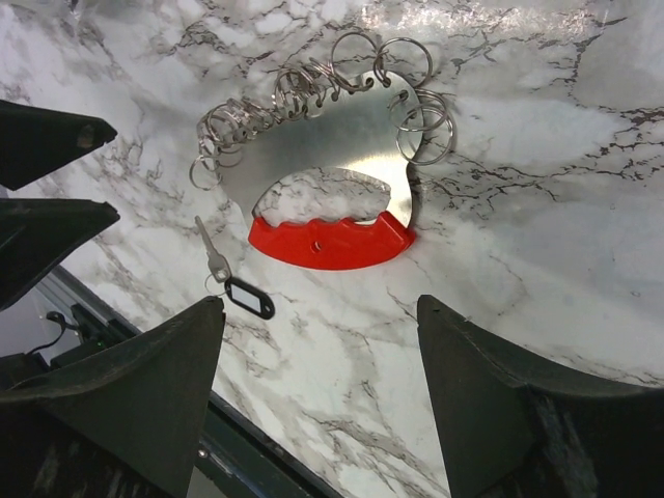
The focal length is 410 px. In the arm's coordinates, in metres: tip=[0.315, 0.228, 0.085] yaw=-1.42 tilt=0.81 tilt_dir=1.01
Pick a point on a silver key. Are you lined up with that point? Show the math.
Silver key: pixel (218, 264)
Spot straight below the gripper: (403, 253)
Offset right in the picture: about -0.157 m
Offset up in the picture: about -0.049 m
Picture right, in the arm's axes = (cos(yaw), sin(yaw)) = (cos(-1.42), sin(-1.42)) = (0.150, -0.989)
Picture up, in the arm's axes = (-sin(yaw), cos(yaw)) = (0.989, 0.150)
Move = offset right * picture right + offset up * picture up = -0.157 * (0.150, -0.989) + (-0.049) * (0.989, 0.150) = (-0.072, 0.148) m
Goal = tip + move = (0.315, 0.228) + (-0.072, 0.148) = (0.243, 0.376) m
Length of the move = sqrt((-0.072)^2 + 0.148^2) = 0.165 m
Lined up (within 0.02 m)? 0.165 >= 0.02, so no
